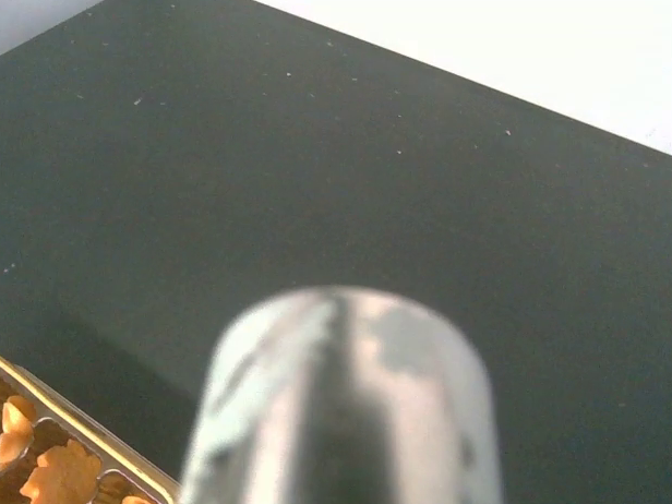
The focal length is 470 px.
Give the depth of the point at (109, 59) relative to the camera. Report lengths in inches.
18.8 inches, roughly.
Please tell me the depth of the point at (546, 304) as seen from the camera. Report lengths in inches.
Around 11.7 inches.
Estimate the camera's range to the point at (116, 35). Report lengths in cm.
The camera is 50.4 centimetres from the point at (116, 35).
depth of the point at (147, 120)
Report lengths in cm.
It's about 41.8 centimetres away.
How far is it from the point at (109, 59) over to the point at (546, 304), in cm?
Best guess: 46.7 centimetres.
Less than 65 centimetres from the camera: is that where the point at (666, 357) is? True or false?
true
